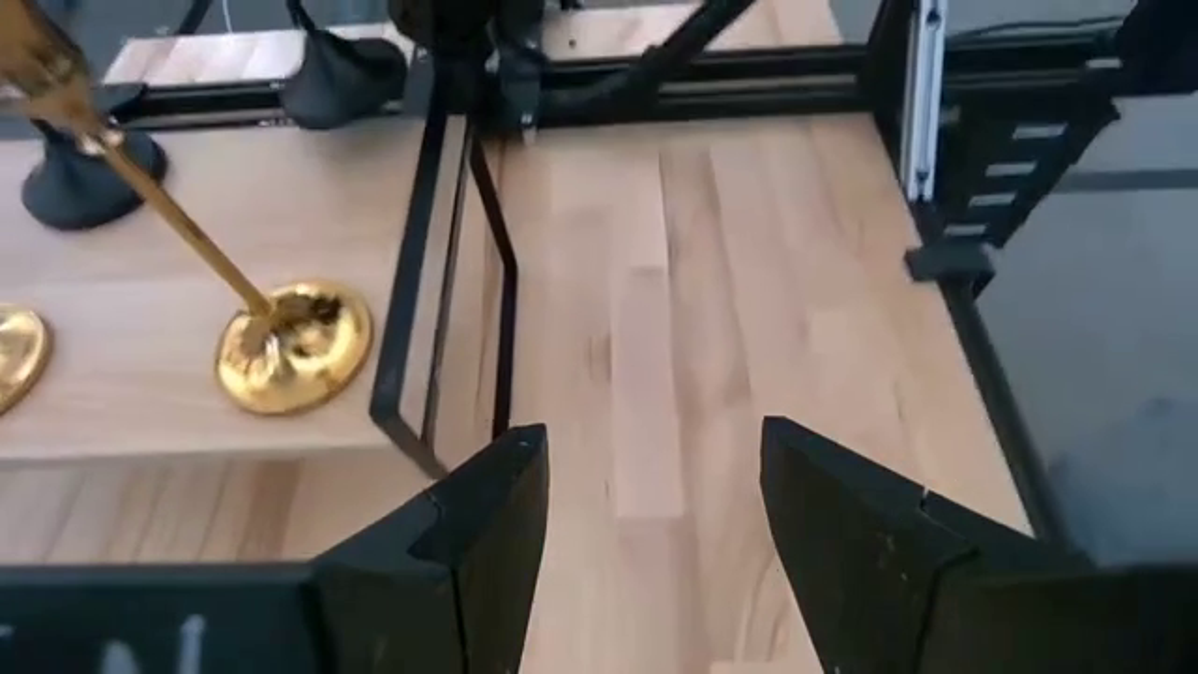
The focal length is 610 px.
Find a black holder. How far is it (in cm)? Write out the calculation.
Pixel: (350, 75)
Opposite edges: (302, 65), (405, 73)
Span in the image = √((405 - 302)² + (73 - 65)²) = 103 px
Real span ≈ 5.1 cm
Distance = focal length · real span / span in the image = 610 · 5.1 / 103 = 30.2 cm
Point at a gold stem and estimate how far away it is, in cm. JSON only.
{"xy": [146, 188], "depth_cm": 18.2}
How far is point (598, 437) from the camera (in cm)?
39.2
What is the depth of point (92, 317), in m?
0.279
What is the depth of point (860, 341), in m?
0.420
